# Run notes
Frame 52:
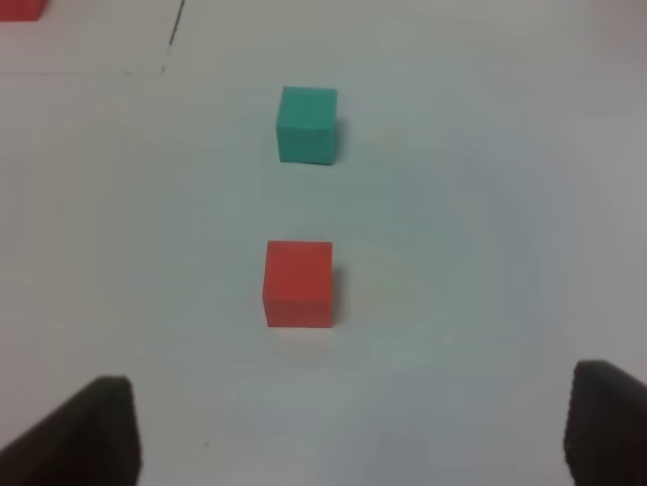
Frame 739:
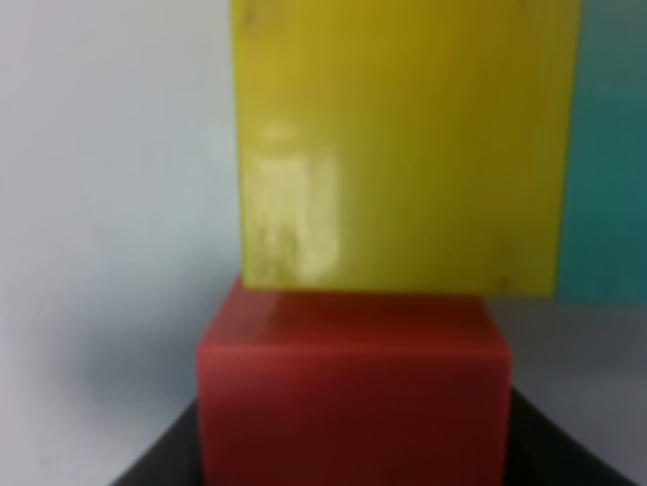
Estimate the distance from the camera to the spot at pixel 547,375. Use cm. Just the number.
11.0
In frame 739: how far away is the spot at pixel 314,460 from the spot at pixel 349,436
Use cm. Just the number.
0.7
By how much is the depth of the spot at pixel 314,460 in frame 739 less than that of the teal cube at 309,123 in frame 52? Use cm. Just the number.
33.9
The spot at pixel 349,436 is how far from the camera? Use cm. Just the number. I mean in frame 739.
9.7
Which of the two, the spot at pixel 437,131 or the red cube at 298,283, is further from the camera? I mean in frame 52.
spot at pixel 437,131
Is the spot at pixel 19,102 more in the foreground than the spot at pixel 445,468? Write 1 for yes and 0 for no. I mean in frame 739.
0
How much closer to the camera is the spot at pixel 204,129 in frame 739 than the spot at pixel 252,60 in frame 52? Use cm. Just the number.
41.3
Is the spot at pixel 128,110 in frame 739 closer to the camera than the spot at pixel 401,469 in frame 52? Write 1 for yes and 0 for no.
1
